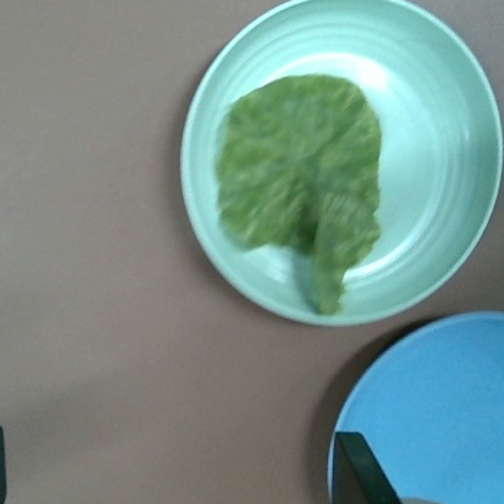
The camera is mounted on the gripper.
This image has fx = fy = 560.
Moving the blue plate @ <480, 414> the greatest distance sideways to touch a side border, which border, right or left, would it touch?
Left
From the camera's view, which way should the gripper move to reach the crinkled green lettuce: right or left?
Right
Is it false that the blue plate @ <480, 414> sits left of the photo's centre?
Yes
